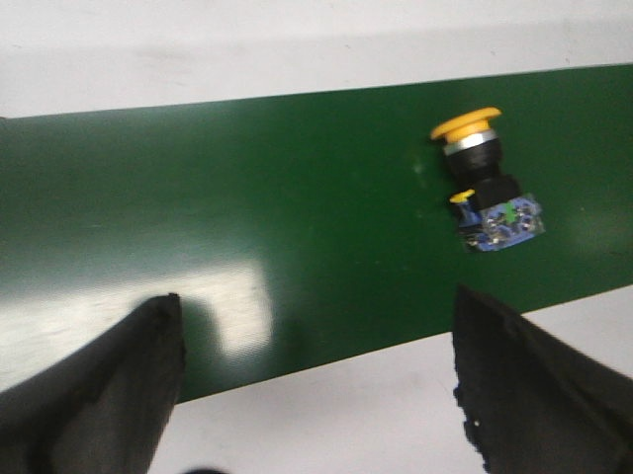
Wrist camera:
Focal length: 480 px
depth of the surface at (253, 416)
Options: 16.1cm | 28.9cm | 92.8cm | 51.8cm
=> 28.9cm
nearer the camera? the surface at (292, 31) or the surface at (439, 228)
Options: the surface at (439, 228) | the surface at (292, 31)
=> the surface at (439, 228)
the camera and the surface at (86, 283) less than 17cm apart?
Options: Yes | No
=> No
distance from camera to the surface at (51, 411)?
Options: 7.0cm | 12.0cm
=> 7.0cm
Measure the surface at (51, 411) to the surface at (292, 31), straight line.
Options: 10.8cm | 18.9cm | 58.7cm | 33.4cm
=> 33.4cm
